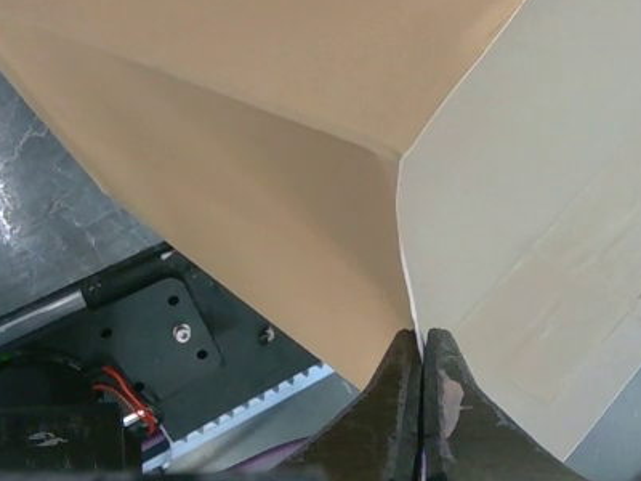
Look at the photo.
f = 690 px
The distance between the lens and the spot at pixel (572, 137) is 26.6 centimetres.
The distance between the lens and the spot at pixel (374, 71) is 12.9 centimetres.
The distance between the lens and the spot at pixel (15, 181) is 38.4 centimetres.
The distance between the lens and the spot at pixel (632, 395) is 59.6 centimetres.
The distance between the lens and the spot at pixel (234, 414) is 46.2 centimetres.
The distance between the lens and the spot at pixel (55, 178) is 38.9 centimetres.
